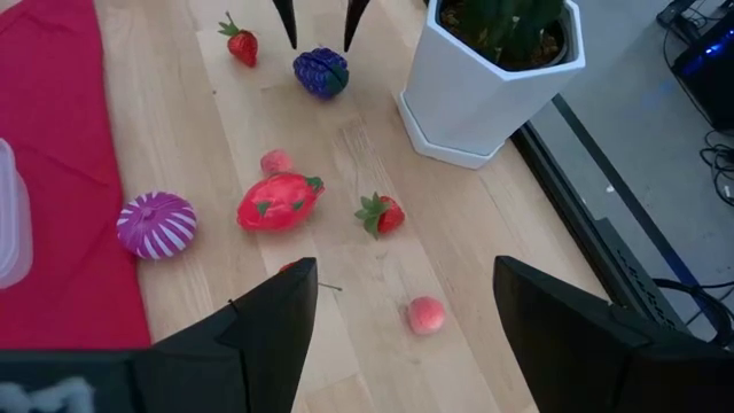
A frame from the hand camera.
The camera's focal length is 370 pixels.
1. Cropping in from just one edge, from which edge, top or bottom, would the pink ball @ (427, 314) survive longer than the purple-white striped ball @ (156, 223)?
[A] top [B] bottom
A
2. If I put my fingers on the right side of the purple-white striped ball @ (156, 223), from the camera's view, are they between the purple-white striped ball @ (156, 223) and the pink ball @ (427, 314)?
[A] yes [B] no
A
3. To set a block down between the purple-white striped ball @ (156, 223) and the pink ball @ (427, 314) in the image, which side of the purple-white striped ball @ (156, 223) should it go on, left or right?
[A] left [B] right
B
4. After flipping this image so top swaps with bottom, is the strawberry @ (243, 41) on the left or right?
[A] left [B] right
A
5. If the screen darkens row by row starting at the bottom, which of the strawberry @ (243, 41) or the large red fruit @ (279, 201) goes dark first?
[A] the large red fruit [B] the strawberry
A
